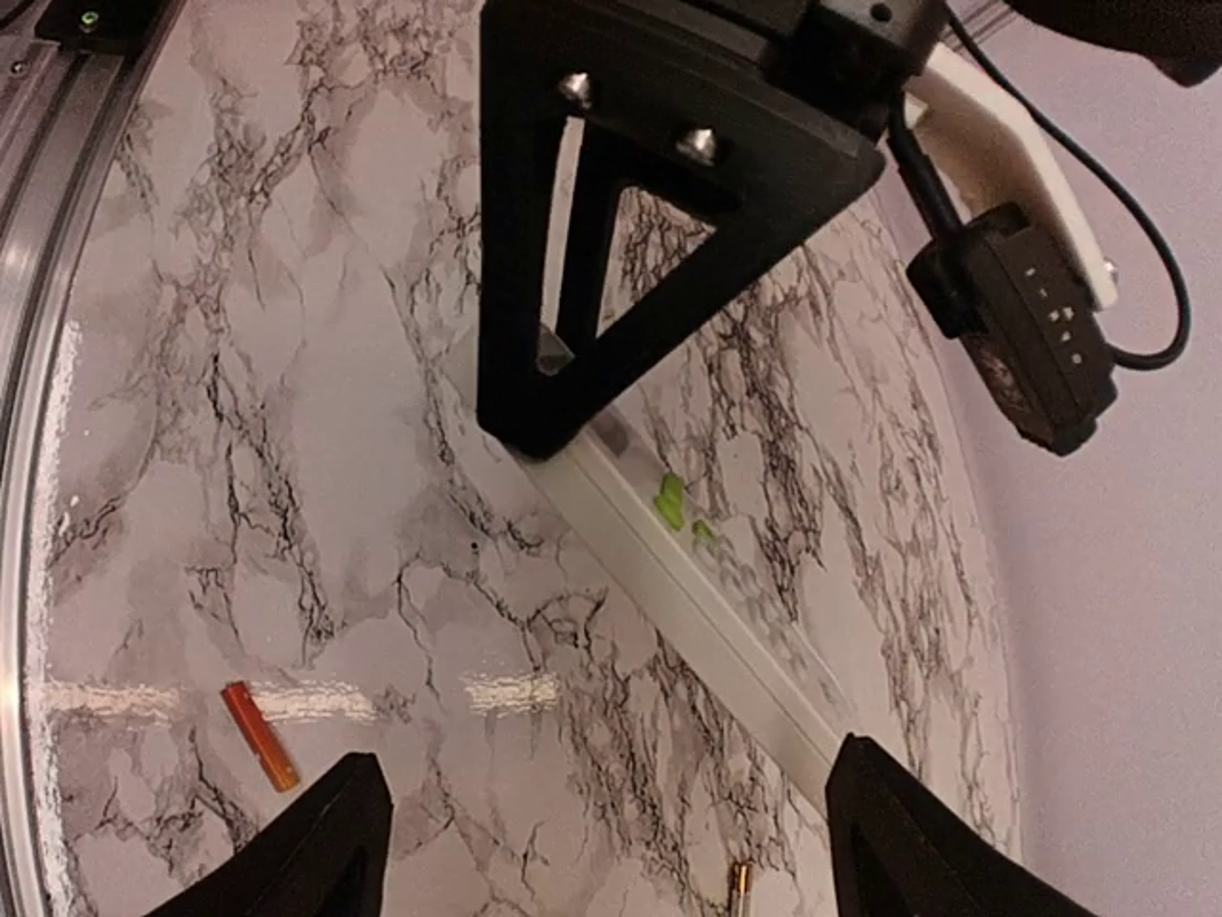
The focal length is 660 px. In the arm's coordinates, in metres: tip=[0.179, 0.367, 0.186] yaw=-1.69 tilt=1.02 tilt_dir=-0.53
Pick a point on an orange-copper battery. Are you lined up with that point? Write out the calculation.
Orange-copper battery: at (258, 736)
Spot straight below the gripper: (357, 747)
Gap right in the image ≈ -0.039 m
Gap up in the image ≈ 0.000 m
Image right, in the arm's axes = (cos(yaw), sin(yaw)) = (cos(-1.69), sin(-1.69)) = (-0.119, -0.993)
Image up, in the arm's axes = (-sin(yaw), cos(yaw)) = (0.993, -0.119)
Move = gap right × image right + gap up × image up = -0.039 × (-0.119, -0.993) + 0.000 × (0.993, -0.119) = (0.005, 0.039) m
New position = tip + move = (0.179, 0.367) + (0.005, 0.039) = (0.184, 0.406) m
Distance to move = √(0.005² + 0.039²) = 0.039 m
Lined up (within 0.02 m)? 0.039 ≥ 0.02, so no
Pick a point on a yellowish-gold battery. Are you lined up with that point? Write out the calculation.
Yellowish-gold battery: at (737, 883)
Spot straight below the gripper: (357, 747)
Gap right in the image ≈ 0.197 m
Gap up in the image ≈ -0.075 m
Image right, in the arm's axes = (cos(yaw), sin(yaw)) = (cos(-1.69), sin(-1.69)) = (-0.119, -0.993)
Image up, in the arm's axes = (-sin(yaw), cos(yaw)) = (0.993, -0.119)
Move = gap right × image right + gap up × image up = 0.197 × (-0.119, -0.993) + (-0.075) × (0.993, -0.119) = (-0.098, -0.187) m
New position = tip + move = (0.179, 0.367) + (-0.098, -0.187) = (0.081, 0.180) m
Distance to move = √((-0.098)² + (-0.187)²) = 0.211 m
Lined up (within 0.02 m)? 0.211 ≥ 0.02, so no
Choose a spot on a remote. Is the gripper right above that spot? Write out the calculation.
Remote: at (707, 593)
Spot straight below the gripper: (357, 747)
Gap right in the image ≈ 0.026 m
Gap up in the image ≈ 0.035 m
Image right, in the arm's axes = (cos(yaw), sin(yaw)) = (cos(-1.69), sin(-1.69)) = (-0.119, -0.993)
Image up, in the arm's axes = (-sin(yaw), cos(yaw)) = (0.993, -0.119)
Move = gap right × image right + gap up × image up = 0.026 × (-0.119, -0.993) + 0.035 × (0.993, -0.119) = (0.032, -0.030) m
New position = tip + move = (0.179, 0.367) + (0.032, -0.030) = (0.211, 0.337) m
Distance to move = √(0.032² + (-0.030)²) = 0.044 m
Lined up (within 0.02 m)? 0.044 ≥ 0.02, so no
